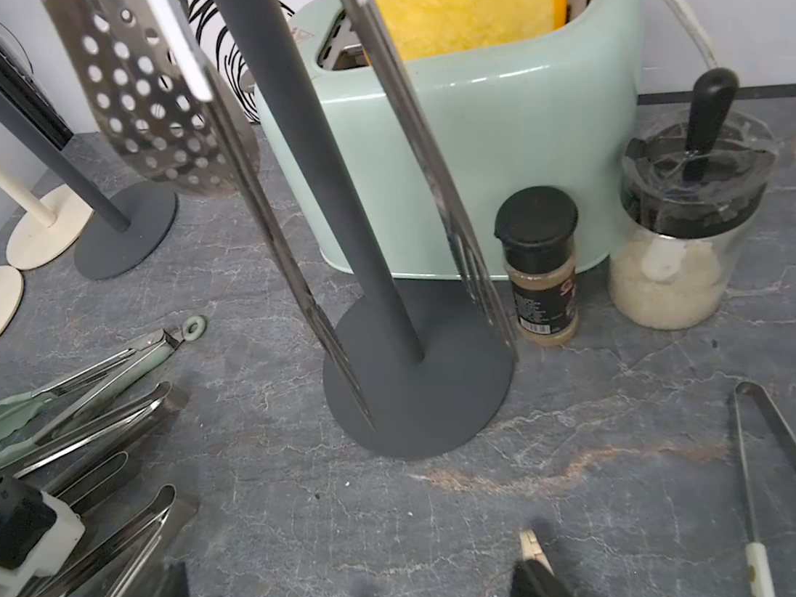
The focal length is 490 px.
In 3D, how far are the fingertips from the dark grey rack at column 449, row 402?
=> Around 24.5 cm
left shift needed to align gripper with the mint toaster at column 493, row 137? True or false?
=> False
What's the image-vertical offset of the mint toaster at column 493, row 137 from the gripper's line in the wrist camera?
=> 4.8 cm up
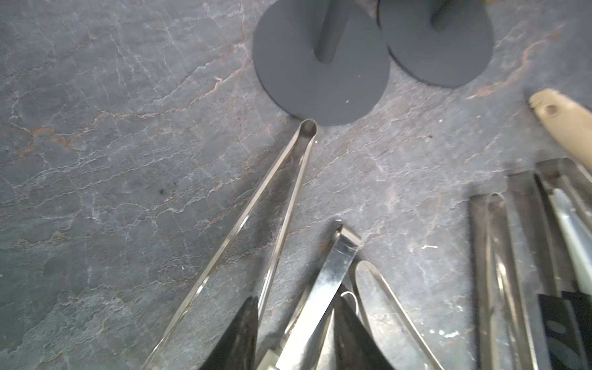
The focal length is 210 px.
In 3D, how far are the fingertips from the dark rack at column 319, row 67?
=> Around 19.9 cm
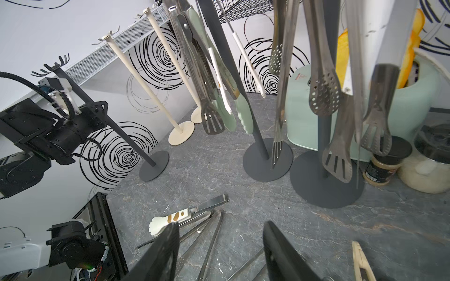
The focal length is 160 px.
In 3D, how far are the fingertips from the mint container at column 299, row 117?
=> Around 32.9 cm
